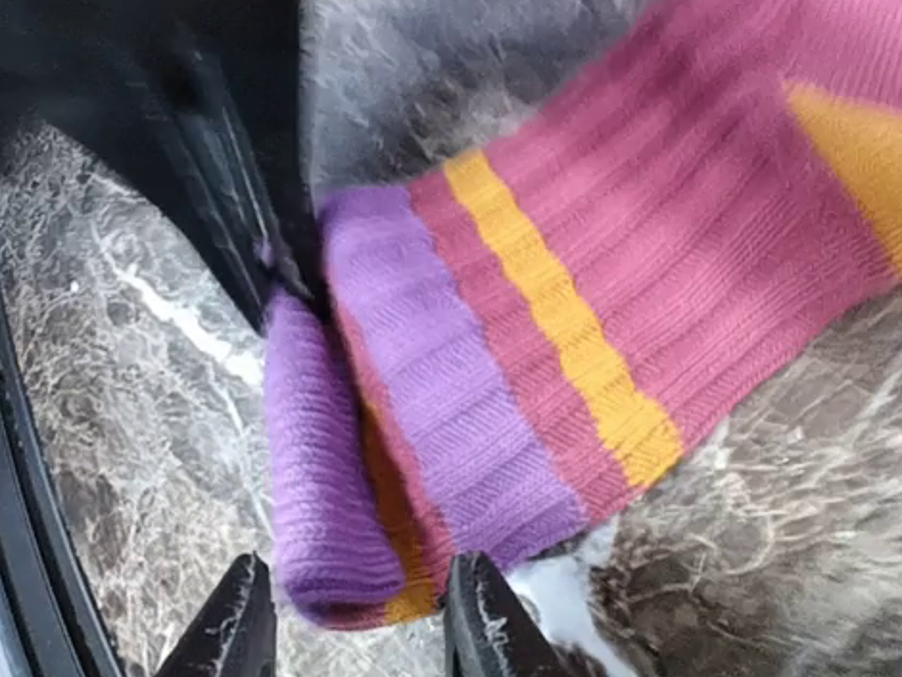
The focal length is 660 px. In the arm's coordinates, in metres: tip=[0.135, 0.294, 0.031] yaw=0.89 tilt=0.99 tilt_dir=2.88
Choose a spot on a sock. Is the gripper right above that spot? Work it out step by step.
Sock: at (561, 302)
Where the gripper would land: (399, 578)
Error right in the picture: about 0.029 m
Error up in the picture: about 0.048 m
Picture right, in the arm's axes = (cos(yaw), sin(yaw)) = (cos(0.89), sin(0.89)) = (0.629, 0.777)
Picture up, in the arm's axes = (-sin(yaw), cos(yaw)) = (-0.777, 0.629)
Move = error right * picture right + error up * picture up = 0.029 * (0.629, 0.777) + 0.048 * (-0.777, 0.629) = (-0.019, 0.053) m
Goal = tip + move = (0.135, 0.294) + (-0.019, 0.053) = (0.116, 0.347) m
Length of the move = sqrt((-0.019)^2 + 0.053^2) = 0.056 m
Lined up (within 0.02 m)? 0.056 >= 0.02, so no
